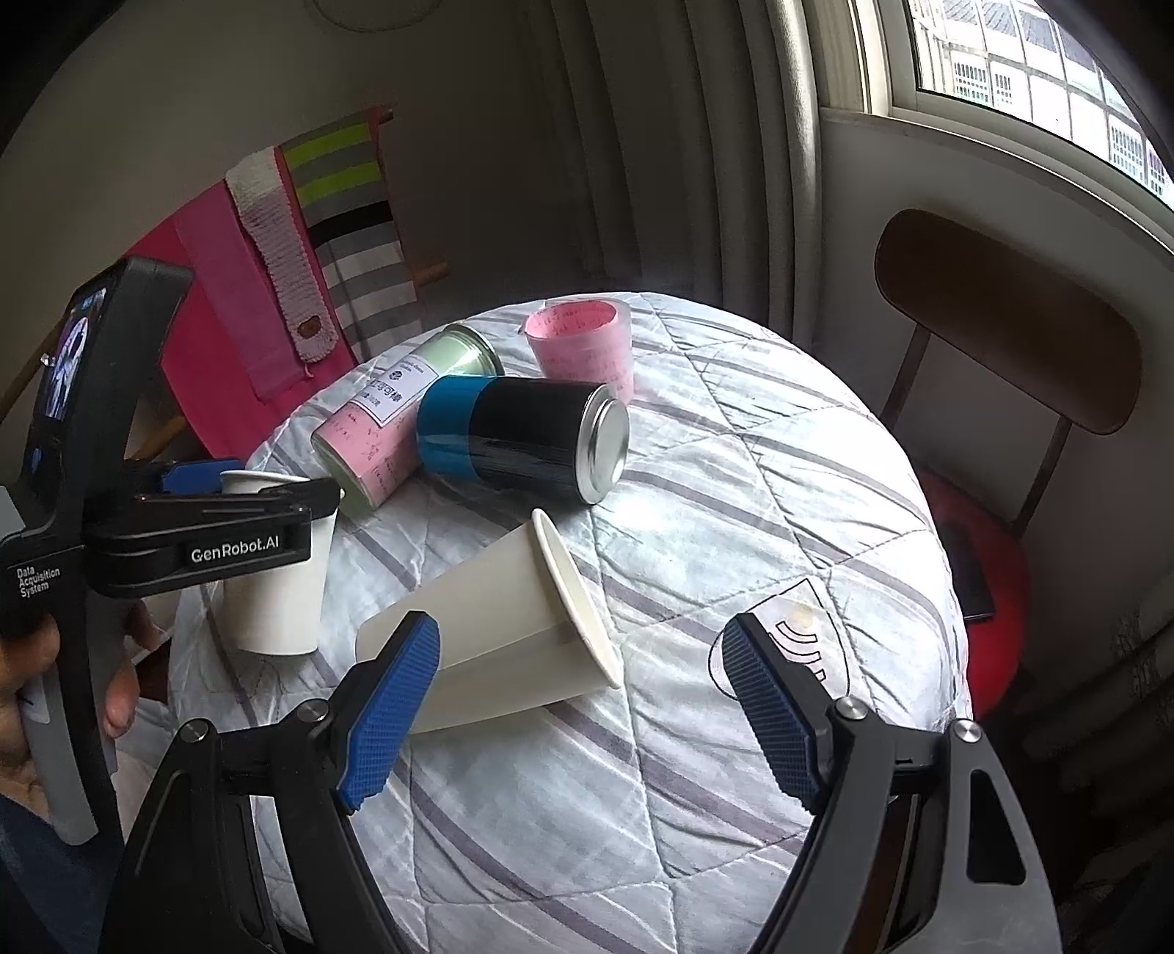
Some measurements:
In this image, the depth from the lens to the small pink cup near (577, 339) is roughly 25.8 centimeters.
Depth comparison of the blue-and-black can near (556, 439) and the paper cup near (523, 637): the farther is the blue-and-black can.
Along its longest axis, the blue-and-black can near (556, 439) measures 12.5 centimeters.
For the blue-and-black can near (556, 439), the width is 6.0 centimeters.
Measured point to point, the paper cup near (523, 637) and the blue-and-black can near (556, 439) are 11.0 centimeters apart.
